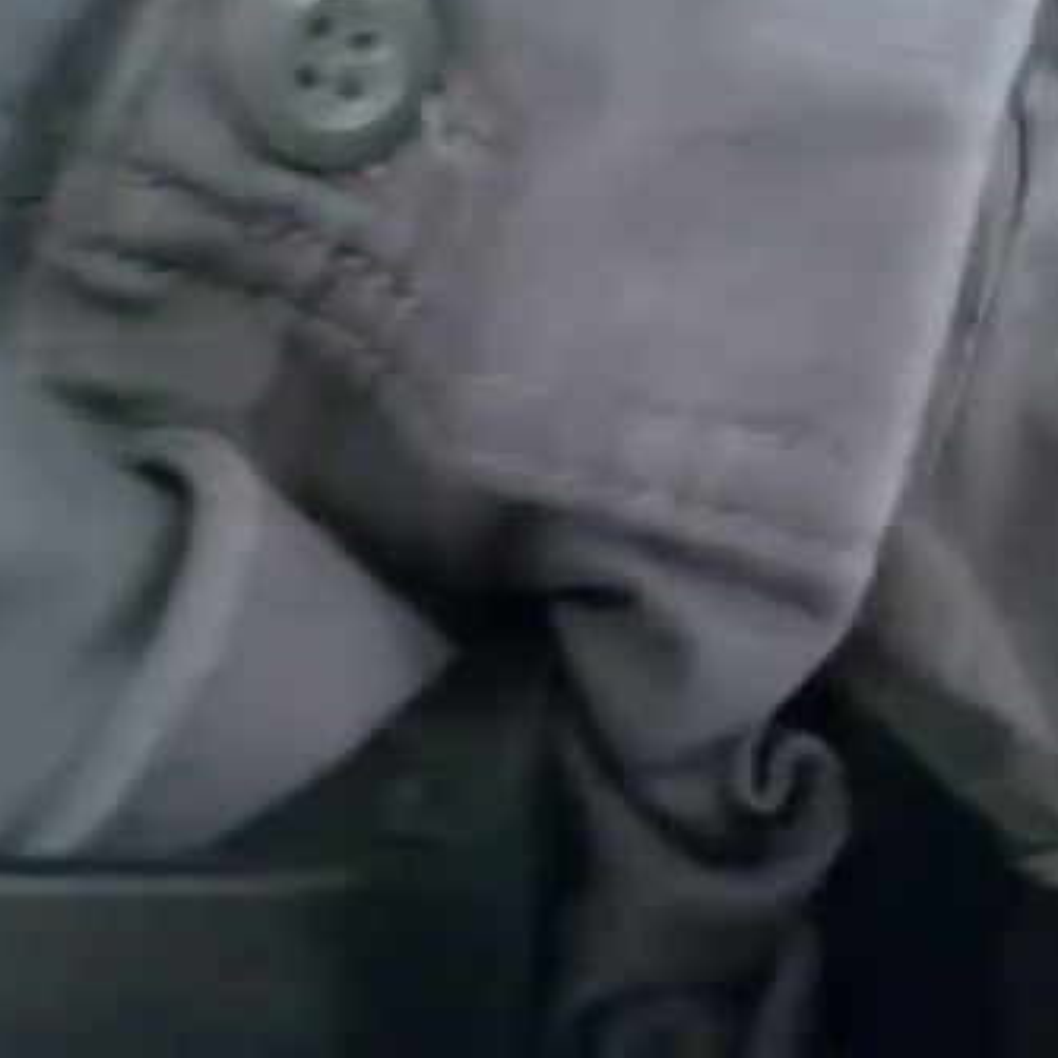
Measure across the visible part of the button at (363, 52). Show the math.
Physical size: about 1.9 cm
Edge pixels: (232, 52), (438, 52)
Apparent size = 438 - 232 = 206 px
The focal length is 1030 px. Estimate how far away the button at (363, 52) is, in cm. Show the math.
Depth = focal length * physical size / apparent size = 1030 * 1.9 / 206 = 9.5 cm
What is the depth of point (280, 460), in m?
0.098
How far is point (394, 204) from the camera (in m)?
0.097
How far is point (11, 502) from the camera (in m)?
0.080
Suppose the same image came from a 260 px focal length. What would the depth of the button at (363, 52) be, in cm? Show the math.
Depth = focal length * physical size / apparent size = 260 * 1.9 / 206 = 2.4 cm
